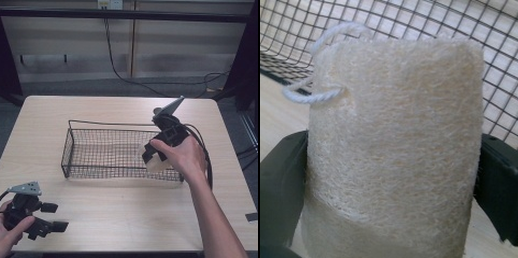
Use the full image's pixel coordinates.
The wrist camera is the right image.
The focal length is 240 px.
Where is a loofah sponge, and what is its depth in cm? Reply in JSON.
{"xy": [394, 154], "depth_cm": 6.6}
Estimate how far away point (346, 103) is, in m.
0.067
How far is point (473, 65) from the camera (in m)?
0.065
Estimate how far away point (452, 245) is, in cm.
7.7
